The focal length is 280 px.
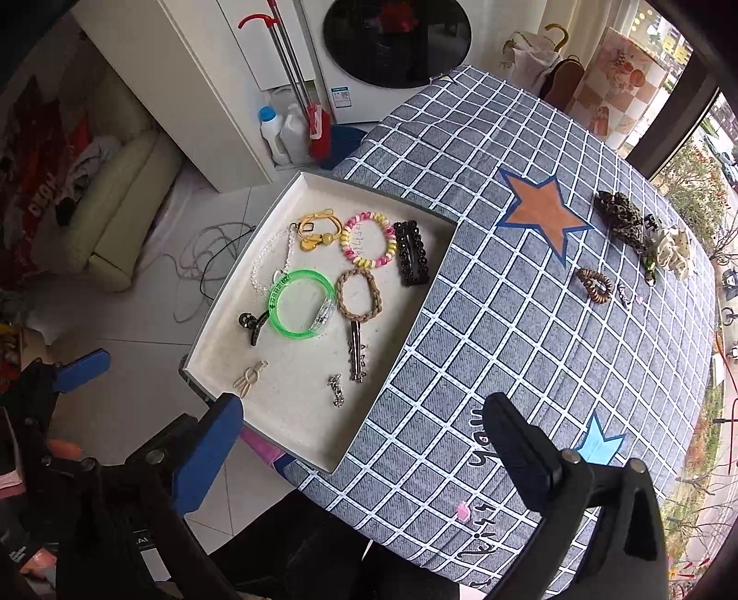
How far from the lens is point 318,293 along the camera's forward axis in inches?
12.60

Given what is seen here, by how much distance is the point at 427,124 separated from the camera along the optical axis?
35.7 cm

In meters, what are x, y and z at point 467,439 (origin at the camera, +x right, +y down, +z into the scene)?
(0.113, 0.133, 0.268)

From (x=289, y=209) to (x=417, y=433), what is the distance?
0.32 m

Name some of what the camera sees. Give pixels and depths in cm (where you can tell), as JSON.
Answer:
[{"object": "cream scrunchie", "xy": [676, 249]}, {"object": "leopard scrunchie", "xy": [621, 219]}, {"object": "black clip", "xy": [411, 253], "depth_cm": 31.2}, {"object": "green bangle", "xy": [300, 303]}, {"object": "shallow white tray", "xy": [231, 319], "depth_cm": 32.9}, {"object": "braided tie", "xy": [359, 293]}]

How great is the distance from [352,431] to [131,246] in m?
1.18

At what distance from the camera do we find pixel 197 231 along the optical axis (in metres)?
1.07

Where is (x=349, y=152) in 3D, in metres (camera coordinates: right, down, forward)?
(-0.046, -0.645, 0.993)

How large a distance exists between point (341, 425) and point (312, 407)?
0.120 feet

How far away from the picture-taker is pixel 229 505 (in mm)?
804

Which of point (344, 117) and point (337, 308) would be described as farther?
point (344, 117)

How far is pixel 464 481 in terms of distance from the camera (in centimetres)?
25.6

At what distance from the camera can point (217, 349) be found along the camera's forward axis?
323 mm

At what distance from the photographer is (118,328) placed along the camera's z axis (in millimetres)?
1017

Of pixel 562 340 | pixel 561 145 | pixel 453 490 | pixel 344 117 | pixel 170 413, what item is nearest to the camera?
pixel 453 490

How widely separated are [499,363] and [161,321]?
1.24 meters

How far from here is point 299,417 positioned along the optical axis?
0.29m

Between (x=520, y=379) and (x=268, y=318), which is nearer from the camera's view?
(x=520, y=379)
